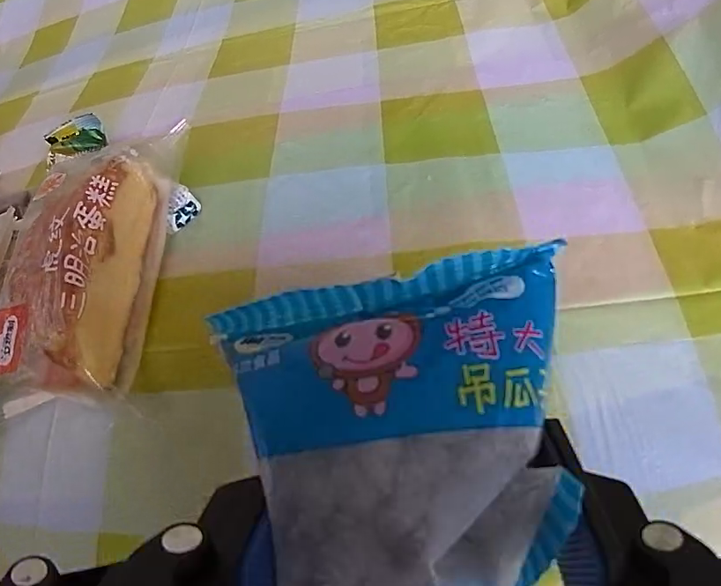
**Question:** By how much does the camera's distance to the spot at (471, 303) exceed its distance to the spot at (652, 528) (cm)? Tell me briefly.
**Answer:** My estimate is 2.7 centimetres.

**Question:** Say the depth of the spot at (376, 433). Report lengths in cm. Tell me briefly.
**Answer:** Its depth is about 9.1 centimetres.

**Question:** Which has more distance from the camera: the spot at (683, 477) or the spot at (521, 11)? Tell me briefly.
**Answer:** The spot at (521, 11) is further.

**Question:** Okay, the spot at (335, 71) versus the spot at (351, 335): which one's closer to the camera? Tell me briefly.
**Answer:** Closer: the spot at (351, 335)

